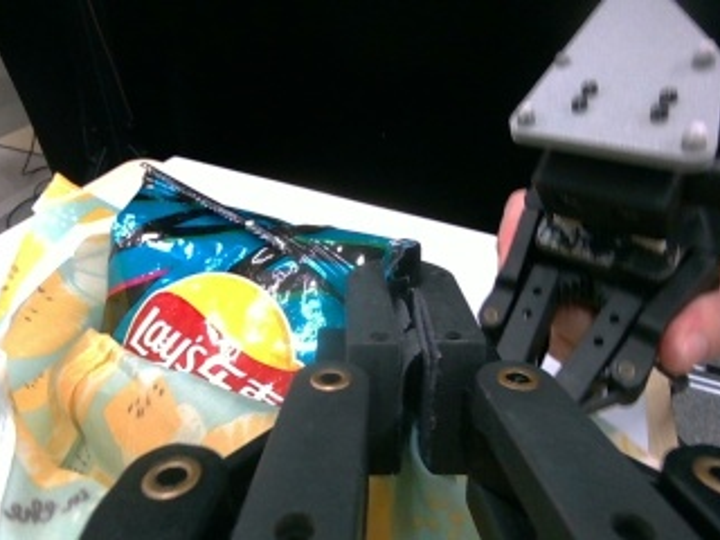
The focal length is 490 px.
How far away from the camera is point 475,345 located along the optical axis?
0.078m

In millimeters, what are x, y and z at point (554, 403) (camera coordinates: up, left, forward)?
(-18, -26, 66)

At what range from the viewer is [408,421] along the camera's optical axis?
8.7 cm

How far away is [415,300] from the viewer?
9.5cm

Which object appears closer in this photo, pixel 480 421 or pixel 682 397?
pixel 480 421

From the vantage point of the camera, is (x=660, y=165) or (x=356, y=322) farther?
(x=660, y=165)

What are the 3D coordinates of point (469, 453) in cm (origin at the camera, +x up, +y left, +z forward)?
(-2.9, -1.7, 7.8)

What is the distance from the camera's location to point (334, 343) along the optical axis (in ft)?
0.290

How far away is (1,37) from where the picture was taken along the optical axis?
105.9 cm

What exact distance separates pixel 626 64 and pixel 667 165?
0.039 metres

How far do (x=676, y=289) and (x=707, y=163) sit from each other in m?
0.055

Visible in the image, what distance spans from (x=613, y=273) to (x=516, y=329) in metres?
0.037

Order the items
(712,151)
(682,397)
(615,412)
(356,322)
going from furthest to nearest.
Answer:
1. (682,397)
2. (615,412)
3. (712,151)
4. (356,322)

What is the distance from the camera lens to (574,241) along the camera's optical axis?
0.570 feet

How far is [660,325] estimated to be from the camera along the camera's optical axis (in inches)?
6.20

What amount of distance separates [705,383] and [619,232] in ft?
4.367

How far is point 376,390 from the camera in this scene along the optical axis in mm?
80

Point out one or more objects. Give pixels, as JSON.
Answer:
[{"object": "chip bag", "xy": [219, 293]}]
